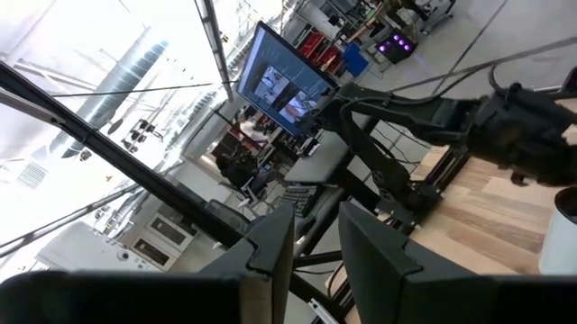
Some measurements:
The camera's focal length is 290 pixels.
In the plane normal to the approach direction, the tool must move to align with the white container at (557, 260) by 29.0 centimetres to the right and 16.0 centimetres down.
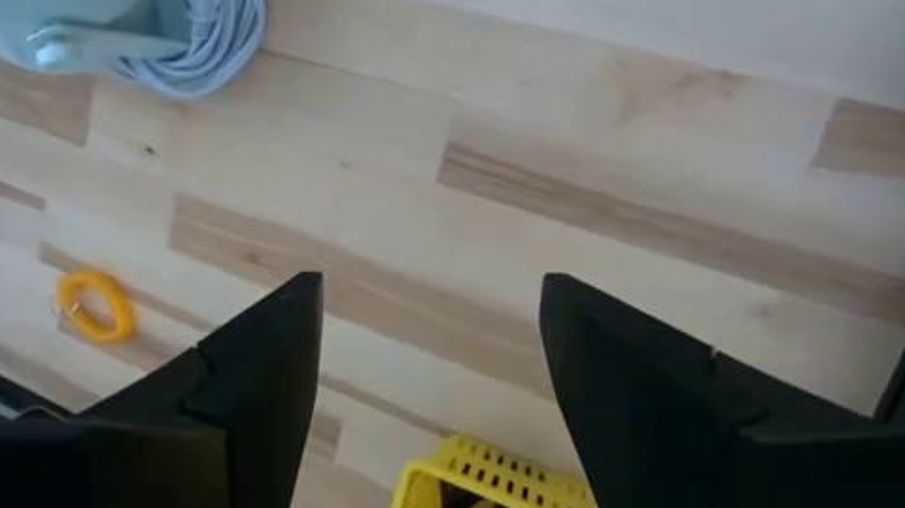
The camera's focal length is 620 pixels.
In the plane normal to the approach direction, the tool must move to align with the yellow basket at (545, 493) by 7.0 centimetres to the right and 17.9 centimetres down.
